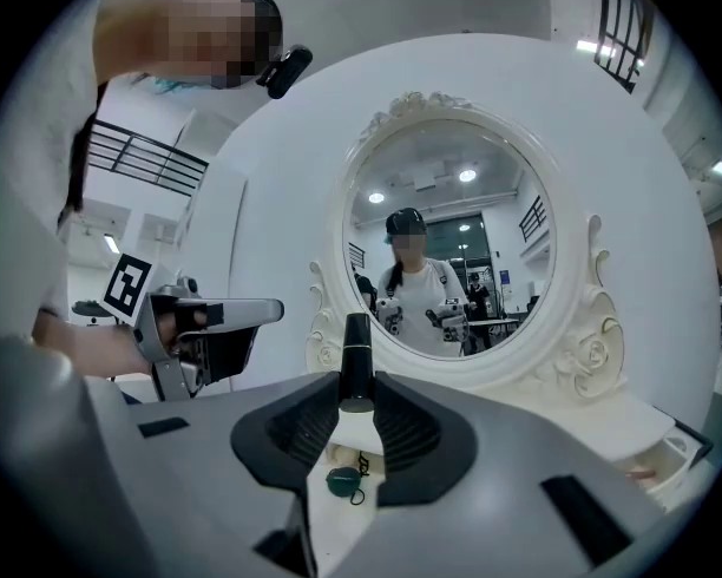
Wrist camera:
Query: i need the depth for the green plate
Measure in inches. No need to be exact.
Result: No green plate visible.
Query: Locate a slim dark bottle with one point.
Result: [356, 340]
